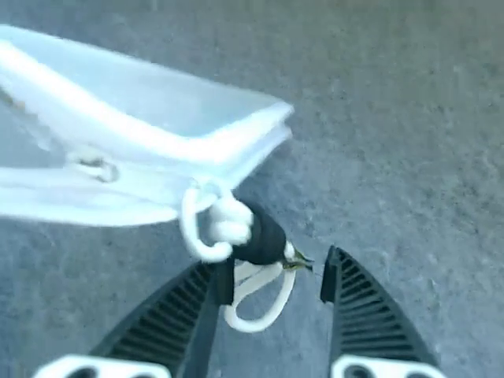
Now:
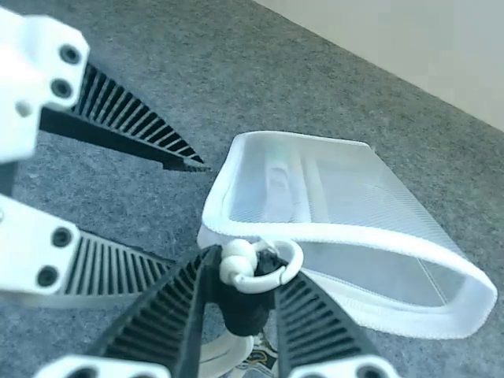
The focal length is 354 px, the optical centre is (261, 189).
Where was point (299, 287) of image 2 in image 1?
on the gripper
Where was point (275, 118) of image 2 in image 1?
[364, 95]
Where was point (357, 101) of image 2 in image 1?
[477, 52]
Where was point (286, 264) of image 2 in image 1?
moved
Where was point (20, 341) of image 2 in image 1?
out of view
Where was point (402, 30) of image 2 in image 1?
out of view
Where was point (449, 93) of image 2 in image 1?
out of view
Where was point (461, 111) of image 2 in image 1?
out of view
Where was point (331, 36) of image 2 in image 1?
out of view
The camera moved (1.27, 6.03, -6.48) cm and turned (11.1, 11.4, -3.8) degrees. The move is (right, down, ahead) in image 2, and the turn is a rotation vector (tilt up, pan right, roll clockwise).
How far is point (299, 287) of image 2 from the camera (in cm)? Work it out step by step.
Same point in image 1: it moves with the camera, so can't triangulate
Depth by eye ≈ 10.5 cm
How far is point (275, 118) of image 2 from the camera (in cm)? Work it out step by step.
Same point in image 1: (364, 95)
Lens distortion: small
With the camera's turn undone = (364, 95) rotated by (-11.1, -11.4, 3.8) degrees = (292, 172)
Shift in y = 172 - 118 = 54 px
Pixels from centre = 172 - 189 = -17 px
Depth = (focal length * move down - pixels from centre * move ahead) / shift = (354 * 6.03 - (-17) * (-6.48)) / 54 = (2134.62 - 110.16) / 54 = 2024.46 / 54 = 37.5 cm
